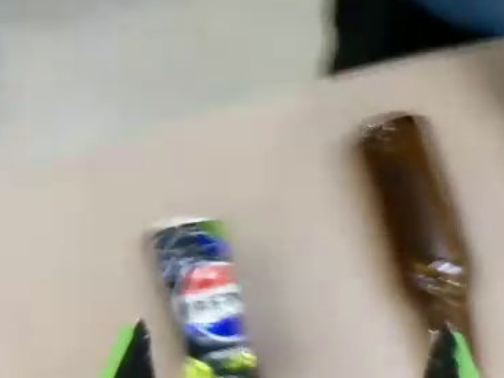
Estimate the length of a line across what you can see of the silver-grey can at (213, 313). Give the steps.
Real span ≈ 3.9 cm
Opposite edges: (174, 321), (243, 307)
Apparent span = √((243 - 174)² + (321 - 307)²) = 70 px
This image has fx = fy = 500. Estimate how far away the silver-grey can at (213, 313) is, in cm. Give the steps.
Depth = focal length × real span / apparent span = 500 × 3.9 / 70 = 27.9 cm
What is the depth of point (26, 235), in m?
0.316
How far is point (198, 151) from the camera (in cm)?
32.9
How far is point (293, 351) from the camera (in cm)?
30.0
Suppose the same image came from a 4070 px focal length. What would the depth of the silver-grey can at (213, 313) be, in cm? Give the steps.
Depth = focal length × real span / apparent span = 4070 × 3.9 / 70 = 226.8 cm
